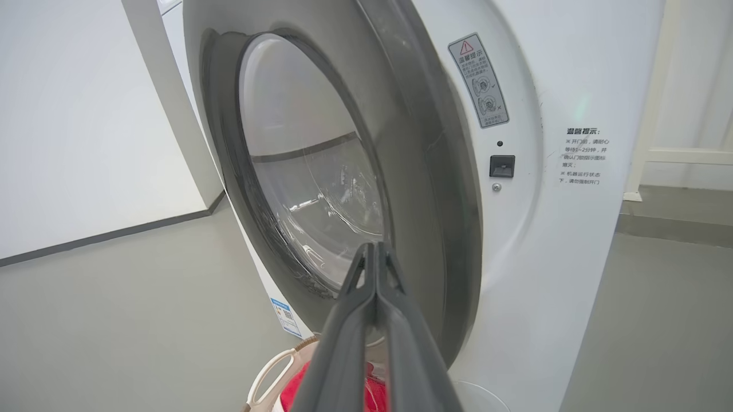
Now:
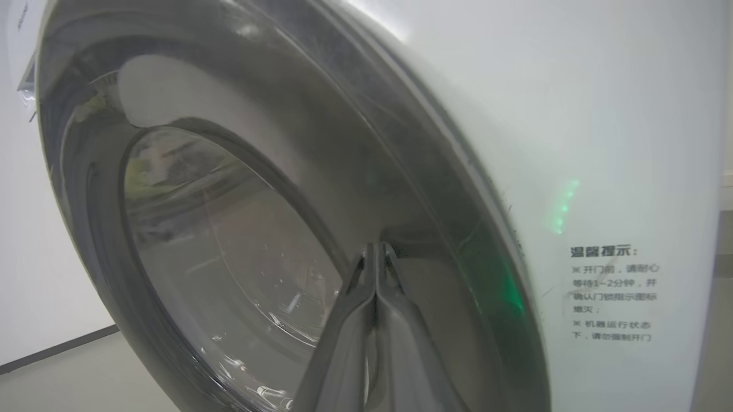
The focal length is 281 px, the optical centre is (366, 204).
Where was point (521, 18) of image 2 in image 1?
out of view
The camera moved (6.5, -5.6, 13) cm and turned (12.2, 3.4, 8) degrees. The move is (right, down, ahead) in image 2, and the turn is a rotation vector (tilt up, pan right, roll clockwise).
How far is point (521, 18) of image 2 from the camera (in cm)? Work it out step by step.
Same point in image 1: out of view, so can't triangulate
Depth by eye ≈ 8.2 cm
